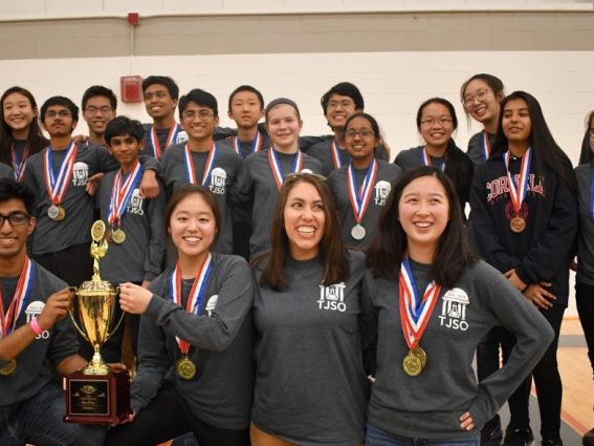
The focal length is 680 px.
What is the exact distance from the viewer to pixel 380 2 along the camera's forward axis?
306 inches

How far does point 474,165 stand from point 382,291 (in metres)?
1.79

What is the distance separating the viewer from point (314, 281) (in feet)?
8.74

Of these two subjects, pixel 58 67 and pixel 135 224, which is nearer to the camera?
pixel 135 224

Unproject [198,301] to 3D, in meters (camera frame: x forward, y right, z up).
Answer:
(2.76, -0.41, -0.32)

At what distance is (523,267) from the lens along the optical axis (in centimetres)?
332

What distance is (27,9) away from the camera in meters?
7.71

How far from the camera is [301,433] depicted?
8.49ft

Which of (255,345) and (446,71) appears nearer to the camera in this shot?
(255,345)

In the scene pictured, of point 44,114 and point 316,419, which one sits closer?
point 316,419

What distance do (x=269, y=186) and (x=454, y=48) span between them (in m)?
4.70

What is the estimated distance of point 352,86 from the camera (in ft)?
15.1

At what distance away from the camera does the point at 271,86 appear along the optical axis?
304 inches

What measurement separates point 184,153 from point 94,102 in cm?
113

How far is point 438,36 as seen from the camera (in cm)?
777

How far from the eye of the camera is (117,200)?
3.89 meters

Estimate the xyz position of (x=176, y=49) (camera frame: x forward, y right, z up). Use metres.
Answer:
(7.68, -1.38, 1.98)

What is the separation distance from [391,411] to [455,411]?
222 millimetres

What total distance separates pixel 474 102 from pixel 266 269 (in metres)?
2.07

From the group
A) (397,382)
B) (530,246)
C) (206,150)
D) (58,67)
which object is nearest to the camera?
(397,382)

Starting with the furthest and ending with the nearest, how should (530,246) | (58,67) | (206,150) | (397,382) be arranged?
(58,67), (206,150), (530,246), (397,382)

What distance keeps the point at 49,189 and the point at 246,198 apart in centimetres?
120

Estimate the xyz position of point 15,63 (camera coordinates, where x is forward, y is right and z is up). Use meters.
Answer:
(7.67, -3.26, 1.84)
